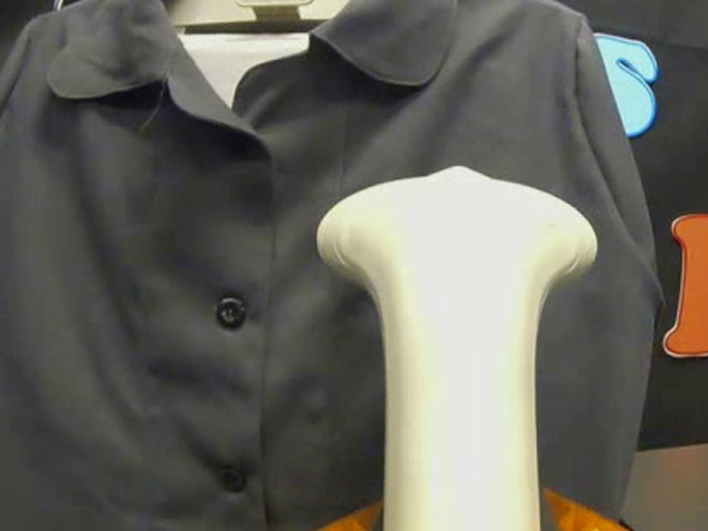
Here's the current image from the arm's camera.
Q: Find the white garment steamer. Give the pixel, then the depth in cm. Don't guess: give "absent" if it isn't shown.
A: (x=460, y=456), 11.3 centimeters
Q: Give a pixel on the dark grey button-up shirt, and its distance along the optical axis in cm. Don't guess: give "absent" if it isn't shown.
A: (x=124, y=319), 29.2 centimeters
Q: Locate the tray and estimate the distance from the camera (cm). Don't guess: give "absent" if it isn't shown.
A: absent
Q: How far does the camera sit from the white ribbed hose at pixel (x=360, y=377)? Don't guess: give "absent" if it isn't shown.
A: absent
